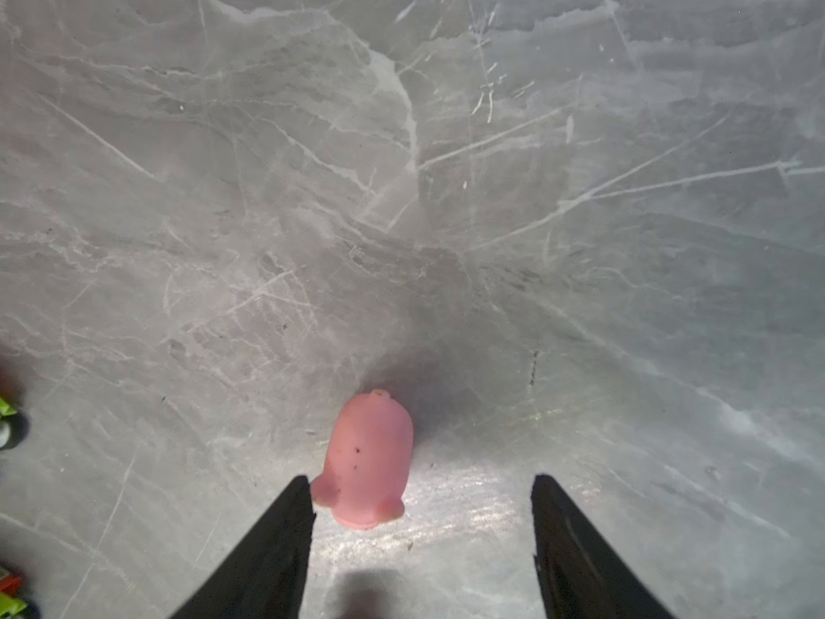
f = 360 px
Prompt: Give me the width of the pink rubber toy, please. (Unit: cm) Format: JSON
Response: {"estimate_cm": 2.9}

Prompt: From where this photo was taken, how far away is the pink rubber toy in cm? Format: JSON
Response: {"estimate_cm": 12.1}

